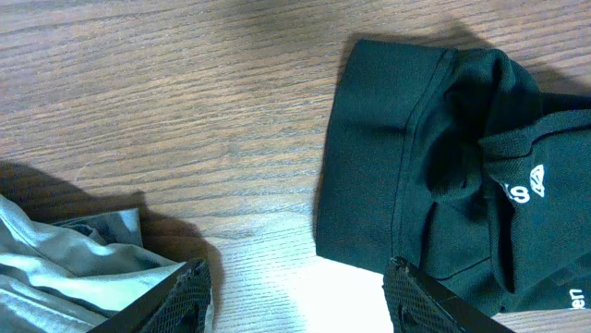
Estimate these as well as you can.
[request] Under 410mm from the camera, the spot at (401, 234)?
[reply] Yes.
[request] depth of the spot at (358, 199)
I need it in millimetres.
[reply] 230mm.
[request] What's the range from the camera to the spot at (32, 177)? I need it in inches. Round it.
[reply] 10in.
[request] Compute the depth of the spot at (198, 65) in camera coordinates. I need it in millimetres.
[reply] 237mm.
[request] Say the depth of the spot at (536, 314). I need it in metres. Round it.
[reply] 0.25m.
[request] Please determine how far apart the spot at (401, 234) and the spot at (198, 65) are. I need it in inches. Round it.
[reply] 8in.
